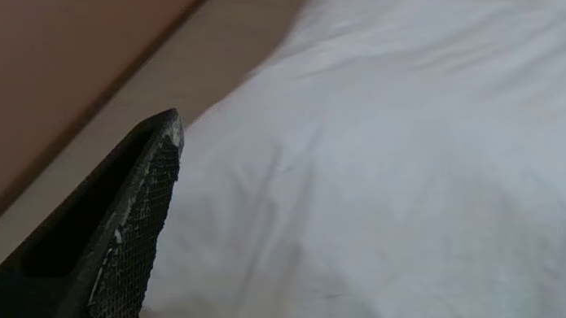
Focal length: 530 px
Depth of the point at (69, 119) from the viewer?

Approximately 1.54 metres.

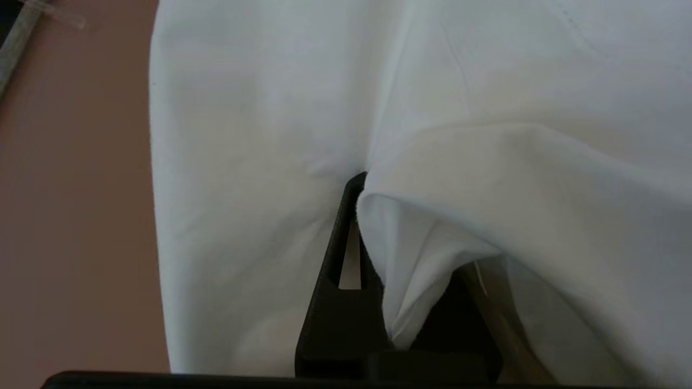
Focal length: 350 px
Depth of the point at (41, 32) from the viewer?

Approximately 1.01 metres.

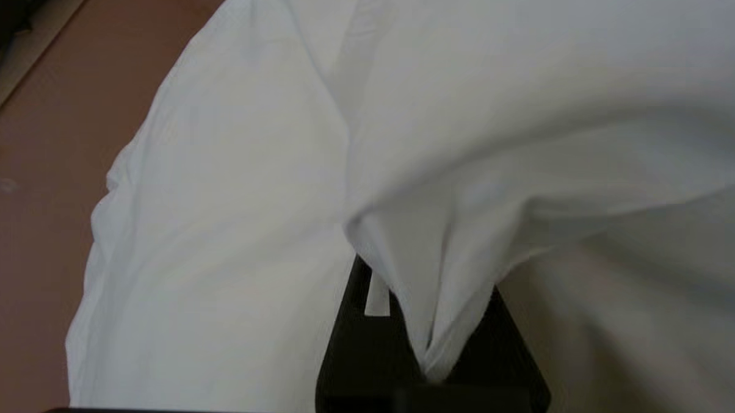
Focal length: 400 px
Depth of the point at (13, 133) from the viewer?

Approximately 1.26 metres.

